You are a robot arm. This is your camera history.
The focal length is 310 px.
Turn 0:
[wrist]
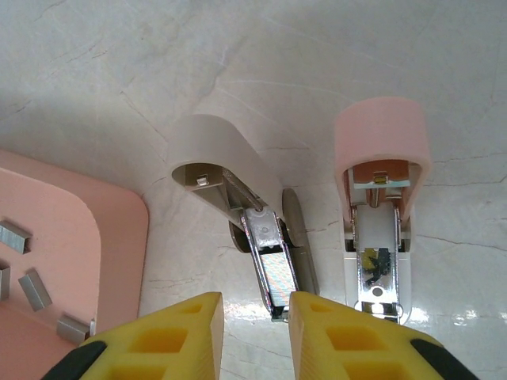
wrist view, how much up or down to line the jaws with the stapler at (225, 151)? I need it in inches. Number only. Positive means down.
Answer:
-1.7
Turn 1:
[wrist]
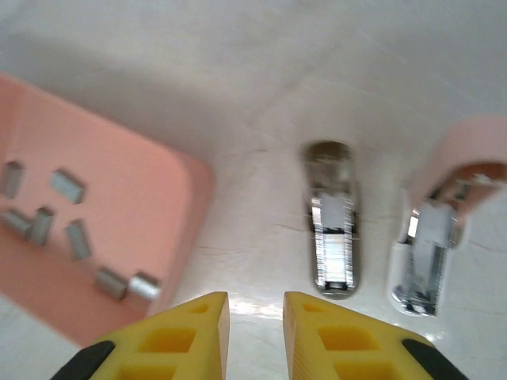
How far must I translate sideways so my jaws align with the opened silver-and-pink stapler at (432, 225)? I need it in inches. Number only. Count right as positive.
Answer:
3.2
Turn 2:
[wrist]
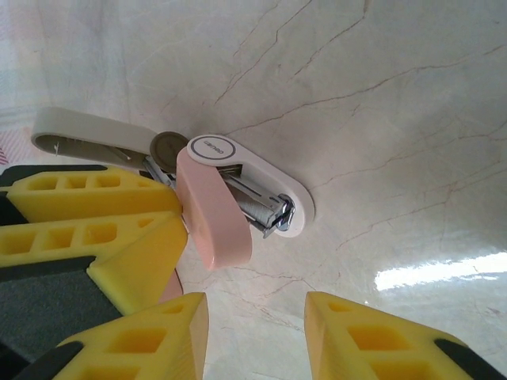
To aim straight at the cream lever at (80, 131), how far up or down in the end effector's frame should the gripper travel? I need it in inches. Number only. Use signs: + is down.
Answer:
-1.3
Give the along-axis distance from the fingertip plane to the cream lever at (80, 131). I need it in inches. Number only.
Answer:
3.1
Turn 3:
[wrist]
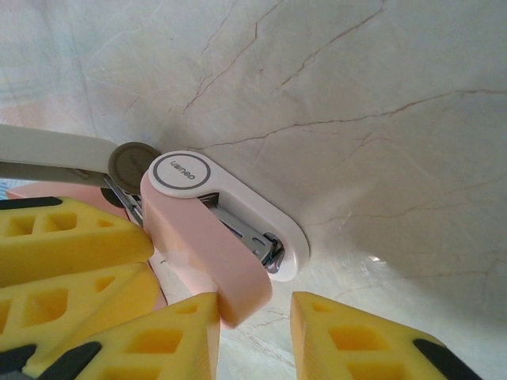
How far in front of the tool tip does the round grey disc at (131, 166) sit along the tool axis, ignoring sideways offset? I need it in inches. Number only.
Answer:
2.4
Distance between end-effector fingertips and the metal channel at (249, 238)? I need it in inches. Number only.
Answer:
0.9
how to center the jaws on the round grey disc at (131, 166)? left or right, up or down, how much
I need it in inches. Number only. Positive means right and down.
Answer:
(-2.2, -0.8)
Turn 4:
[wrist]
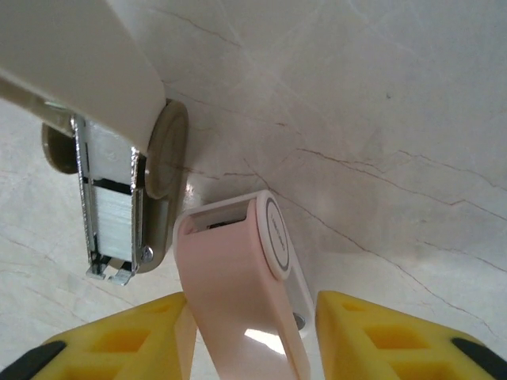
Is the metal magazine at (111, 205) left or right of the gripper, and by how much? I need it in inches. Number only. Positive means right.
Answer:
-1.6
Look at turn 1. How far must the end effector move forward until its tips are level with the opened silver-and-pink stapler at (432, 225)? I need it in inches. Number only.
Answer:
2.1
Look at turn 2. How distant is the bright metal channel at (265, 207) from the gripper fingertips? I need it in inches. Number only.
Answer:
1.9
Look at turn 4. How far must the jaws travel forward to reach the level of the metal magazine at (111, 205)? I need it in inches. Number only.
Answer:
0.3
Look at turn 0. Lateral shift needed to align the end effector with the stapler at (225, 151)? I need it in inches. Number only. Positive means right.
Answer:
-0.3
